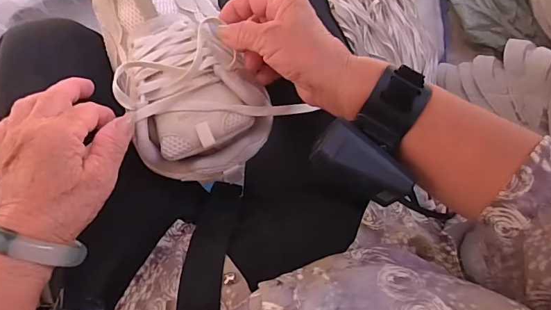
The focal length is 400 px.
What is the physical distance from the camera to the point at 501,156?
0.244 m

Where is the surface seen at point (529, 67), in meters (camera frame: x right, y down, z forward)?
(0.468, -0.160, 0.702)

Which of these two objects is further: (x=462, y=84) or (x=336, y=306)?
(x=462, y=84)

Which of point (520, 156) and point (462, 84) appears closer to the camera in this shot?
point (520, 156)

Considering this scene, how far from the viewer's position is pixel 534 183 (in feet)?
0.773

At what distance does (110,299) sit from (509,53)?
30.71 inches

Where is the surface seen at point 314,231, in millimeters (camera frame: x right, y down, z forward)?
(31, 60, 313)

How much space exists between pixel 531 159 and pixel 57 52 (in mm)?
397

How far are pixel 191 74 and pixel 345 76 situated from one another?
128 mm

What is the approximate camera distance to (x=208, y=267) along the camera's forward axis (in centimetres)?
30.1

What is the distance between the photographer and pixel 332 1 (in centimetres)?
75.3

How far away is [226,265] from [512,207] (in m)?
0.200

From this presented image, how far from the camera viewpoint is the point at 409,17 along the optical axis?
79.1 cm

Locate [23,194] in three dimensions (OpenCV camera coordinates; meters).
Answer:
(-0.152, 0.024, 0.248)

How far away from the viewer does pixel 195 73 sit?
12.94 inches

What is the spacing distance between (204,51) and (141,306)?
0.685ft

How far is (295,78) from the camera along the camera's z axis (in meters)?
0.292

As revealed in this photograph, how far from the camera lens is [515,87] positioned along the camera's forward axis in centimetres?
73.6

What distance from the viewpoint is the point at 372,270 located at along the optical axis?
0.244 metres

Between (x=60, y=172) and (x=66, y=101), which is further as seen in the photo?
(x=66, y=101)

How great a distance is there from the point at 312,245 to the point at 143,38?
222 millimetres

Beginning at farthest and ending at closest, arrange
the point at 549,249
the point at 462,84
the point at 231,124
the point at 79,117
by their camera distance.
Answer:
the point at 462,84 > the point at 231,124 > the point at 79,117 > the point at 549,249

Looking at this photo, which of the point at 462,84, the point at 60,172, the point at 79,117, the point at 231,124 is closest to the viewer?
the point at 60,172
